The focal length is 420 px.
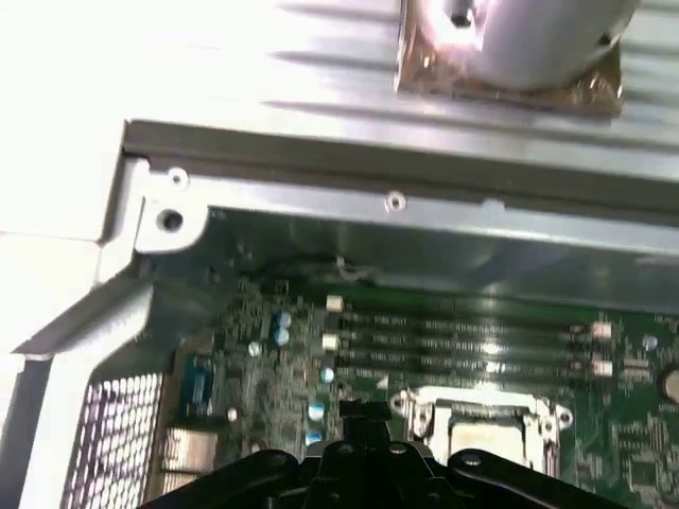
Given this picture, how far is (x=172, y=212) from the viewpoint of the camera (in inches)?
3.84

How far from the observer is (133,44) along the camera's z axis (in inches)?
11.18

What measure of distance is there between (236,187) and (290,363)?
0.159 meters

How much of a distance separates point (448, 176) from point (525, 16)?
0.212 m

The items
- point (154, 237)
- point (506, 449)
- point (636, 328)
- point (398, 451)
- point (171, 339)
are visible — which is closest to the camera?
point (154, 237)

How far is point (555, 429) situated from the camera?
0.231 meters

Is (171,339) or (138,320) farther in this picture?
(171,339)

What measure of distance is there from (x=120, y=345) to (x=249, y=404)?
0.465 ft

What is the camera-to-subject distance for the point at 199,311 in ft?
0.530

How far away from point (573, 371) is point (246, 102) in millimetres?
262

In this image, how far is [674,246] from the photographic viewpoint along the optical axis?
0.326ft

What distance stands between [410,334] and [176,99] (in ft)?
0.694

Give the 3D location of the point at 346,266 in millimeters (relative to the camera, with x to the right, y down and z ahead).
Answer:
(4, 4, 218)

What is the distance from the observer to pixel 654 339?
247 millimetres

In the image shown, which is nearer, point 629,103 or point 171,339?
point 171,339

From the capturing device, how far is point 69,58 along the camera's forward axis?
27.7 centimetres

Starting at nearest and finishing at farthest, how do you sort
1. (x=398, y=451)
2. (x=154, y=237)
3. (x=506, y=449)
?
(x=154, y=237) < (x=398, y=451) < (x=506, y=449)

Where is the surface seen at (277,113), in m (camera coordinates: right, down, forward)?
(-0.042, -0.098, 0.280)

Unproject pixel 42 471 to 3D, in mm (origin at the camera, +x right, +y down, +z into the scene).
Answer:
(-68, 48, 95)

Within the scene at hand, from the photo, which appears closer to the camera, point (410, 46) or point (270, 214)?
point (270, 214)

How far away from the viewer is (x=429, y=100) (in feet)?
0.982

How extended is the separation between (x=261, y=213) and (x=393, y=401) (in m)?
0.169

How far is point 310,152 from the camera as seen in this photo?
9.8cm
